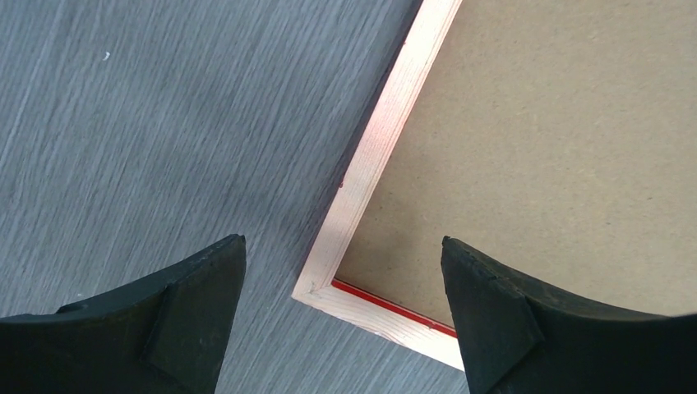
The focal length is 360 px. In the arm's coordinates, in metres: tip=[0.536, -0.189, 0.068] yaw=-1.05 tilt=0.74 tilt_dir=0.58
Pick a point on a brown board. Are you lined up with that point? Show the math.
Brown board: pixel (541, 168)
Going straight down, the gripper lands at: (345, 230)
Offset right in the picture ~ 0.094 m
Offset up in the picture ~ 0.030 m
Picture right, in the arm's axes = (cos(yaw), sin(yaw)) = (cos(-1.05), sin(-1.05)) = (0.498, -0.867)
Picture up, in the arm's axes = (-sin(yaw), cos(yaw)) = (0.867, 0.498)
Move = offset right * picture right + offset up * picture up = 0.094 * (0.498, -0.867) + 0.030 * (0.867, 0.498) = (0.073, -0.067) m
Goal = tip + move = (0.536, -0.189) + (0.073, -0.067) = (0.609, -0.256) m
Length of the move = sqrt(0.073**2 + (-0.067)**2) = 0.099 m
Lined up (within 0.02 m)? 0.099 >= 0.02, so no
